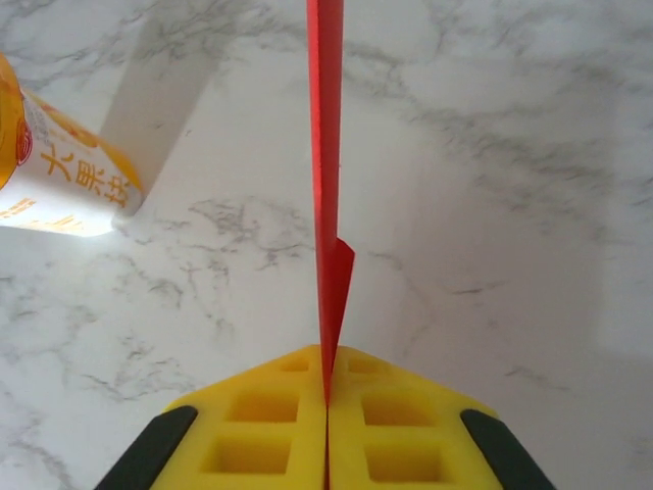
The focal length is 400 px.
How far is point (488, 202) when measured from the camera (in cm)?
19.3

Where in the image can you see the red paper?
(327, 153)

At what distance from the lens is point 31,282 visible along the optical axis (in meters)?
0.275

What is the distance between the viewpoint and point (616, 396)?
16.3 centimetres

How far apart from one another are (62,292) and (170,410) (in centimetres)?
25.1

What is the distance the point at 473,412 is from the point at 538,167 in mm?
160

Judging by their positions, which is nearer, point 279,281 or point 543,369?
point 543,369

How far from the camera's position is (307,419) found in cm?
6.2

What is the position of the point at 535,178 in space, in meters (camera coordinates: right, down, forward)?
(0.100, -0.031, 0.188)

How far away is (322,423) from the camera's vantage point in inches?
2.39

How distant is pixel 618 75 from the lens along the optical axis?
0.185 meters

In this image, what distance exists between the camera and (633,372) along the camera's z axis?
6.41 inches

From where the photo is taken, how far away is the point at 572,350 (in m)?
0.171

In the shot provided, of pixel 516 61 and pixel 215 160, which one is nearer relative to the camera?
pixel 516 61

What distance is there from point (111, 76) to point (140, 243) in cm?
13.2

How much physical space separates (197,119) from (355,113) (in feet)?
0.344

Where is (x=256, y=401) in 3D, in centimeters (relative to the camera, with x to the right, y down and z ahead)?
(-1.2, 2.8, 7.2)
